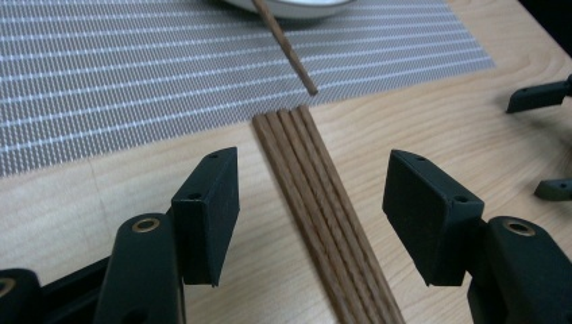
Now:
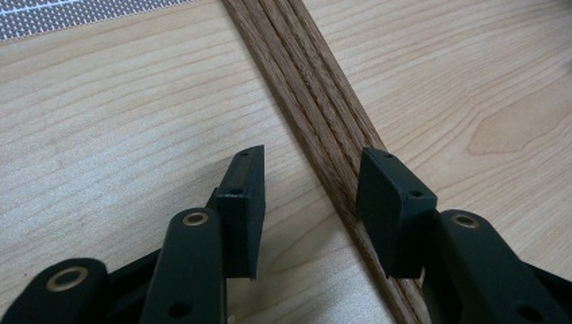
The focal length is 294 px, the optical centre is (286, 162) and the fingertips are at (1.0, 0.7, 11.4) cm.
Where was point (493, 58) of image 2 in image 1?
[464, 178]
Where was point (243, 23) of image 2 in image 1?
[272, 151]
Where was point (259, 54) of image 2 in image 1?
[284, 180]
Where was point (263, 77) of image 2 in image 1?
[285, 198]
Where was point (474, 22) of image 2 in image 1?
[448, 146]
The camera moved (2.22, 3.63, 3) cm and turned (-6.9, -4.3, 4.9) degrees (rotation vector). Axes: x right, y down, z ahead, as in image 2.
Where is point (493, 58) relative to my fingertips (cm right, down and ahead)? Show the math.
Match in image 1: (464, 178)
Lens distortion: small
With the camera's turn undone = (464, 178) rotated by (6.9, 4.3, -4.9) degrees = (496, 125)
Shift in y = 125 - 58 = 67 px
Pixels from centre = 125 - 162 = -37 px
Depth = (focal length * move down - pixels from centre * move ahead) / shift = (294 * 3.63 - (-37) * 3) / 67 = (1067.22 - (-111)) / 67 = 1178.22 / 67 = 17.6 cm
Right of the camera = (x - centre x) * depth / focal length = (493 - 286) * 17.6 / 294 = 12.4 cm
Down from the camera = (y - centre y) * depth / focal length = (58 - 162) * 17.6 / 294 = -6.2 cm
From the fingertips = (right, down, depth) - fingertips = (12.4, -6.2, 17.6) - (1.0, 0.7, 11.4) = (11.4, -6.9, 6.2) cm
Would the fingertips close on that exact spot? no
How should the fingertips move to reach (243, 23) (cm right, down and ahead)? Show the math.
Match in image 1: (272, 151)
Lens distortion: small
With the camera's turn undone = (272, 151) rotated by (6.9, 4.3, -4.9) degrees = (292, 116)
Shift in y = 116 - 23 = 93 px
Pixels from centre = 116 - 162 = -46 px
Depth = (focal length * move down - pixels from centre * move ahead) / shift = (294 * 3.63 - (-46) * 3) / 93 = (1067.22 - (-138)) / 93 = 1205.22 / 93 = 13.0 cm
Right of the camera = (x - centre x) * depth / focal length = (243 - 286) * 13.0 / 294 = -1.9 cm
Down from the camera = (y - centre y) * depth / focal length = (23 - 162) * 13.0 / 294 = -6.1 cm
From the fingertips = (right, down, depth) - fingertips = (-1.9, -6.1, 13.0) - (1.0, 0.7, 11.4) = (-2.9, -6.8, 1.6) cm
Would the fingertips close on that exact spot? no
